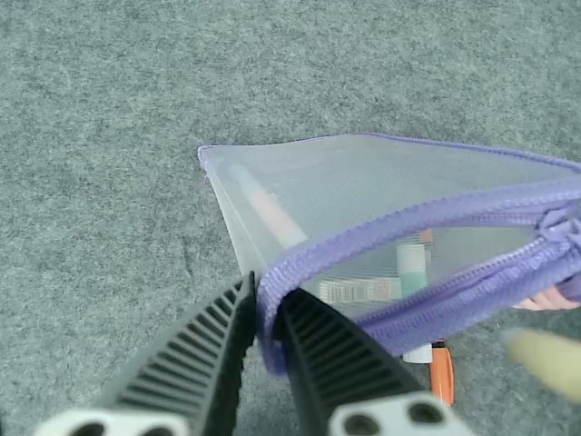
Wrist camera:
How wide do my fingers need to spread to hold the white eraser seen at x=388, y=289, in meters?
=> Around 0.015 m
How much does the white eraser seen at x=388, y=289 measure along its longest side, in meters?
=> Around 0.057 m
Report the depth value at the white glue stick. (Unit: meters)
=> Around 0.293 m
